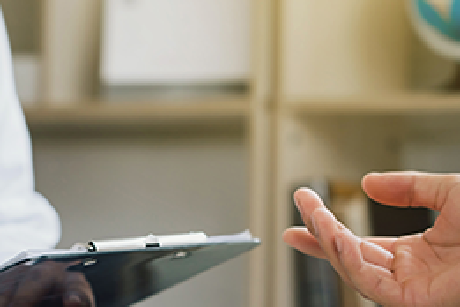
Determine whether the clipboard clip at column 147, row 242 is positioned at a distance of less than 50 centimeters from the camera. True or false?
false
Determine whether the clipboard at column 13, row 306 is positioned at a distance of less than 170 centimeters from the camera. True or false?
true
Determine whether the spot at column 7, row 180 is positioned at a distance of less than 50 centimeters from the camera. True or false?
false
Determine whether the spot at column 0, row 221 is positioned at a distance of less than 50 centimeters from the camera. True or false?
false
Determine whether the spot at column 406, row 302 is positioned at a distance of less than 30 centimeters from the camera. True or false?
false
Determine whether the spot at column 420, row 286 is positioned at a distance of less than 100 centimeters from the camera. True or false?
true
